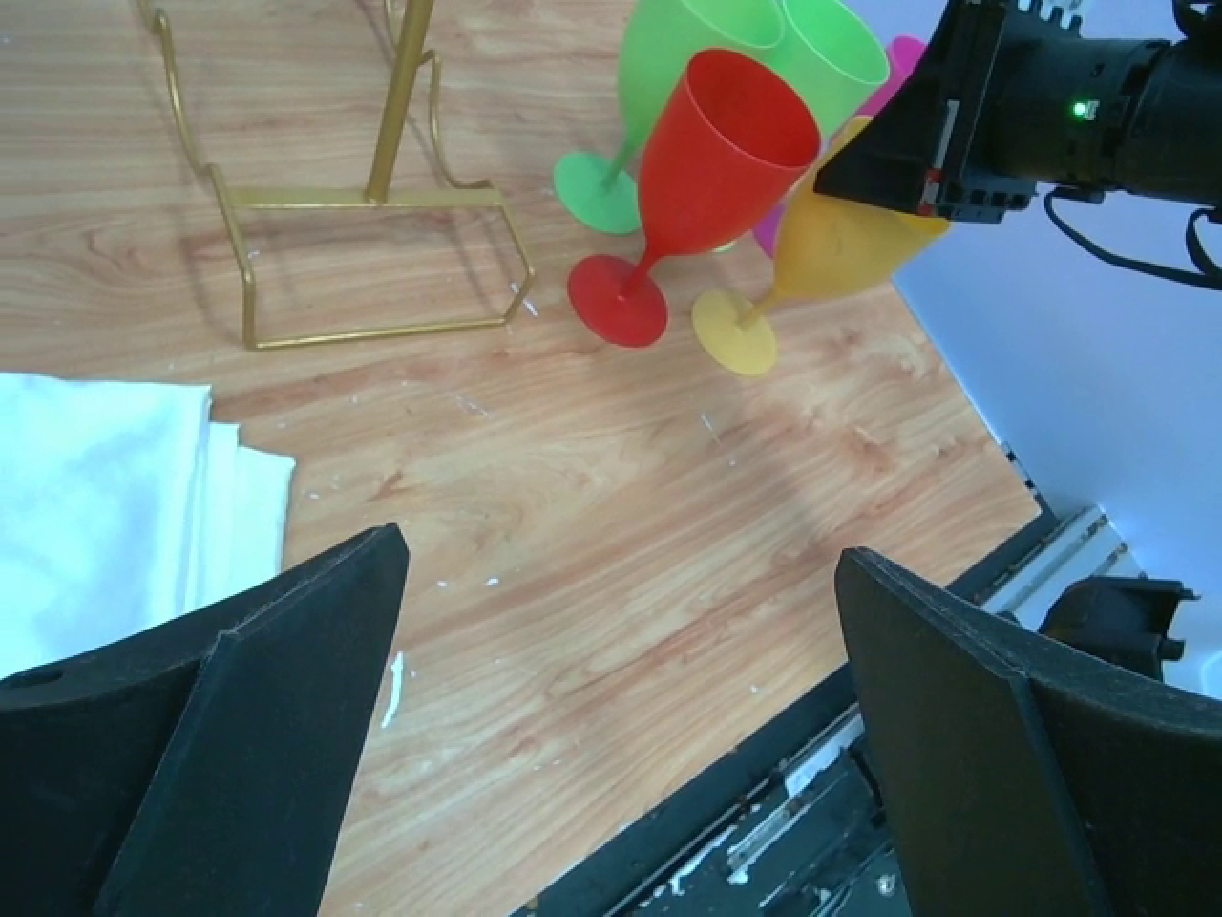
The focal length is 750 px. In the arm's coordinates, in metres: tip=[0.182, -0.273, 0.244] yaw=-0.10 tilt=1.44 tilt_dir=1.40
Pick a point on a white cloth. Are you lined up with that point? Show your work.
White cloth: pixel (121, 482)
Spot straight below the gripper: (383, 748)
Error right in the image ~ -0.128 m
Error up in the image ~ 0.086 m
Image right, in the arm's axes = (cos(yaw), sin(yaw)) = (cos(-0.10), sin(-0.10)) = (0.995, -0.100)
Image up, in the arm's axes = (-sin(yaw), cos(yaw)) = (0.100, 0.995)
Move = error right * image right + error up * image up = -0.128 * (0.995, -0.100) + 0.086 * (0.100, 0.995) = (-0.119, 0.098) m
Goal = tip + move = (0.182, -0.273) + (-0.119, 0.098) = (0.063, -0.175) m
Distance to move = sqrt((-0.119)**2 + 0.098**2) = 0.154 m
Lined up (within 0.02 m)? 0.154 >= 0.02, so no
